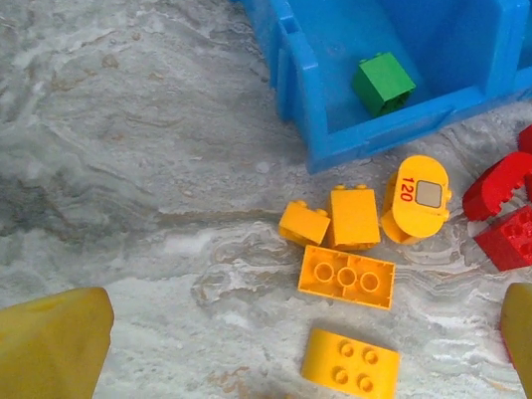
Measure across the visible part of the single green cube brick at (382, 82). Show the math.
Actual span: about 4.3 cm
Edges: (360, 98), (403, 68)
Span in the image = sqrt((403 - 360)^2 + (98 - 68)^2) = 52 px
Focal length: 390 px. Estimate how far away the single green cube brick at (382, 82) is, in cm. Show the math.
Depth = focal length * actual span / span in the image = 390 * 4.3 / 52 = 32.2 cm
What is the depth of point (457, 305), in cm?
28.7
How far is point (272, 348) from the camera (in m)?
0.267
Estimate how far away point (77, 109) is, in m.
0.322
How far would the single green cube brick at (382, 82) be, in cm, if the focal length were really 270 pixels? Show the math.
Depth = focal length * actual span / span in the image = 270 * 4.3 / 52 = 22.3 cm
